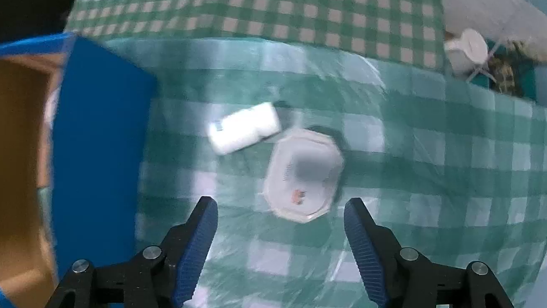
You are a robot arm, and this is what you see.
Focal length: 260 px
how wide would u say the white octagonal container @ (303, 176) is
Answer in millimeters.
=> 54 millimeters
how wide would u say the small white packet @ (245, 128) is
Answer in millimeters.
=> 28 millimeters
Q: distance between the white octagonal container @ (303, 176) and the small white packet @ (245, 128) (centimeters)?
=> 5.5 centimeters
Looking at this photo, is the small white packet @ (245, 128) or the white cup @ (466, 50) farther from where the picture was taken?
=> The white cup
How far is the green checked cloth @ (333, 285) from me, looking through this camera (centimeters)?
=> 19.9 centimeters
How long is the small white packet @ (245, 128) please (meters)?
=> 0.053 meters
